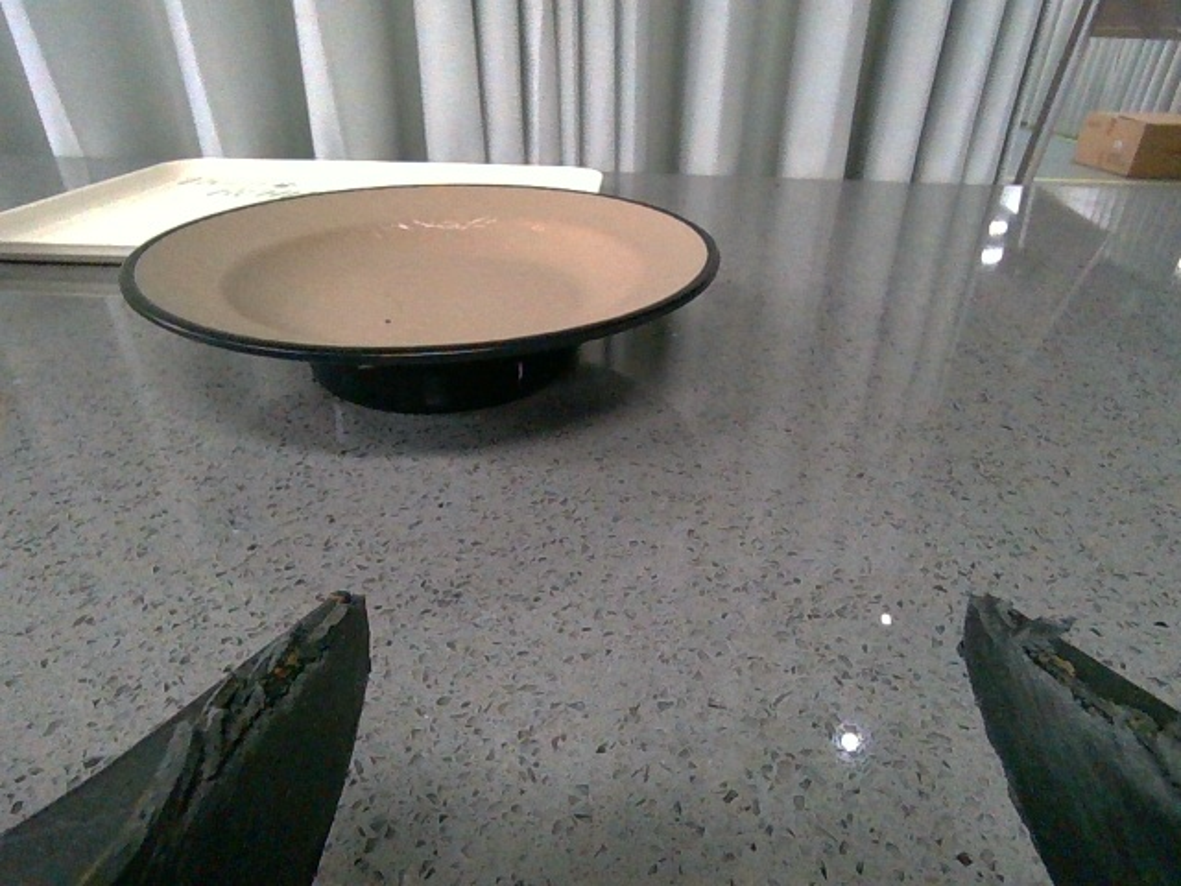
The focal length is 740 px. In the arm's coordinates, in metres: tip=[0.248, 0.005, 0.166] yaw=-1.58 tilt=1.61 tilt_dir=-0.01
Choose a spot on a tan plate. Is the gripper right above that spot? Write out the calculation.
Tan plate: pixel (417, 268)
Where the gripper would land: (644, 868)
Gap right in the image ≈ -0.092 m
Gap up in the image ≈ 0.270 m
Image right, in the arm's axes = (cos(yaw), sin(yaw)) = (cos(-1.58), sin(-1.58)) = (-0.009, -1.000)
Image up, in the arm's axes = (-sin(yaw), cos(yaw)) = (1.000, -0.009)
Move = gap right × image right + gap up × image up = -0.092 × (-0.009, -1.000) + 0.270 × (1.000, -0.009) = (0.271, 0.090) m
Target = tip + move = (0.248, 0.005) + (0.271, 0.090) = (0.519, 0.095) m
Length of the move = √(0.271² + 0.090²) = 0.286 m
Lined up (within 0.02 m)? 0.286 ≥ 0.02, so no
